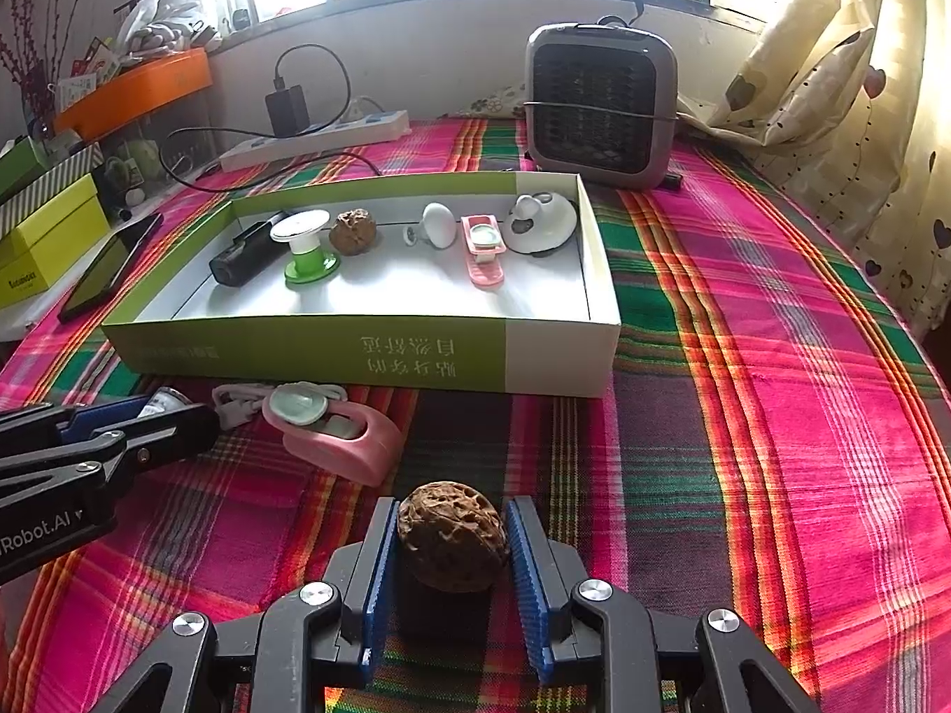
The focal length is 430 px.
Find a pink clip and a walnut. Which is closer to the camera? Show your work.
Pink clip: pixel (365, 458), depth ≈ 12.6 cm
Walnut: pixel (451, 531), depth ≈ 9.9 cm
Compare the depths: 9.9 < 12.6
Closer: walnut
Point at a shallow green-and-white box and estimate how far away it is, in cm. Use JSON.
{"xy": [400, 316], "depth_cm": 13.8}
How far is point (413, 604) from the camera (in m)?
0.113
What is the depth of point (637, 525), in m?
0.122
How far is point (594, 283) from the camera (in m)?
0.172
